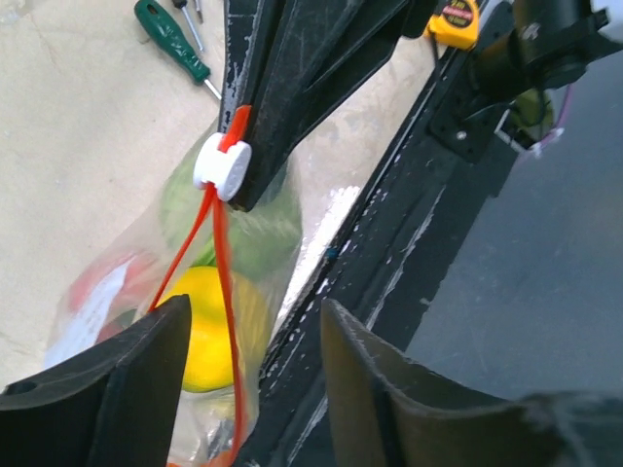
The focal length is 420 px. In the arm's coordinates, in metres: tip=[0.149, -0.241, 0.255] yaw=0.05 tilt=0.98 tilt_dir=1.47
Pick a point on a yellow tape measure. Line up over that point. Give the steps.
Yellow tape measure: at (454, 21)
Where the gripper would land: (206, 292)
Offset right in the picture ≈ 0.257 m
Offset up in the picture ≈ 0.293 m
Picture right, in the arm's axes = (cos(yaw), sin(yaw)) = (cos(0.05), sin(0.05)) = (0.999, 0.050)
Picture up, in the arm's axes = (-sin(yaw), cos(yaw)) = (-0.050, 0.999)
Move = offset right * picture right + offset up * picture up = 0.257 * (0.999, 0.050) + 0.293 * (-0.050, 0.999) = (0.242, 0.306) m
Target = tip + move = (0.149, -0.241) + (0.242, 0.306) = (0.391, 0.065) m
Distance to move = sqrt(0.242^2 + 0.306^2) = 0.390 m
Lined up to begin with (within 0.02 m)? 0.390 >= 0.02, so no
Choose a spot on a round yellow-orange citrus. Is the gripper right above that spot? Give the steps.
Round yellow-orange citrus: at (203, 336)
Where the gripper would land: (206, 292)
Offset right in the picture ≈ -0.012 m
Offset up in the picture ≈ -0.020 m
Picture right, in the arm's axes = (cos(yaw), sin(yaw)) = (cos(0.05), sin(0.05)) = (0.999, 0.050)
Picture up, in the arm's axes = (-sin(yaw), cos(yaw)) = (-0.050, 0.999)
Move = offset right * picture right + offset up * picture up = -0.012 * (0.999, 0.050) + (-0.020) * (-0.050, 0.999) = (-0.011, -0.021) m
Target = tip + move = (0.149, -0.241) + (-0.011, -0.021) = (0.138, -0.262) m
Distance to move = sqrt((-0.011)^2 + (-0.021)^2) = 0.024 m
Lined up (within 0.02 m)? 0.024 >= 0.02, so no
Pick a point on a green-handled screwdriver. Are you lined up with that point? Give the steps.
Green-handled screwdriver: at (169, 39)
Where the gripper would land: (206, 292)
Offset right in the picture ≈ -0.041 m
Offset up in the picture ≈ 0.225 m
Picture right, in the arm's axes = (cos(yaw), sin(yaw)) = (cos(0.05), sin(0.05)) = (0.999, 0.050)
Picture up, in the arm's axes = (-sin(yaw), cos(yaw)) = (-0.050, 0.999)
Move = offset right * picture right + offset up * picture up = -0.041 * (0.999, 0.050) + 0.225 * (-0.050, 0.999) = (-0.052, 0.223) m
Target = tip + move = (0.149, -0.241) + (-0.052, 0.223) = (0.097, -0.018) m
Distance to move = sqrt((-0.052)^2 + 0.223^2) = 0.229 m
Lined up (within 0.02 m)? 0.229 >= 0.02, so no
